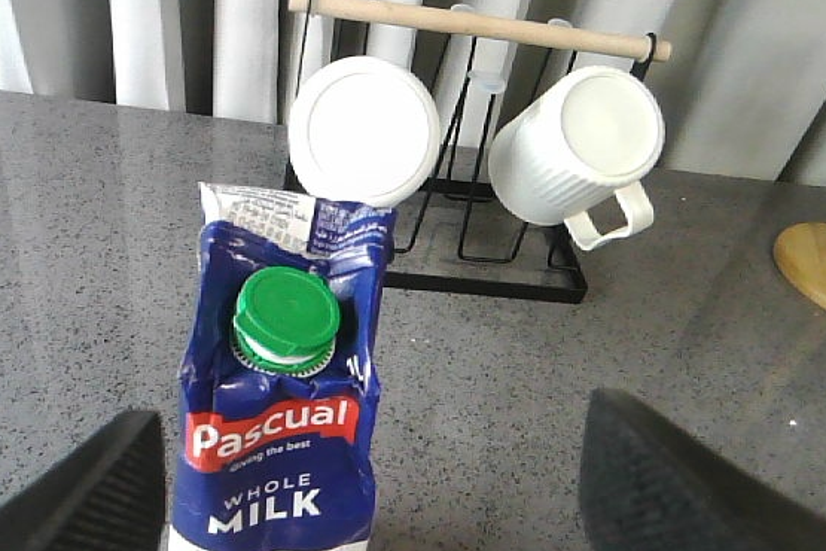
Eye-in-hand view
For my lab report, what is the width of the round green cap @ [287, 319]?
2.9 cm
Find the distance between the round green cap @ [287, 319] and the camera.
The round green cap @ [287, 319] sits about 20.8 cm away.
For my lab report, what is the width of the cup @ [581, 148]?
11.3 cm wide.
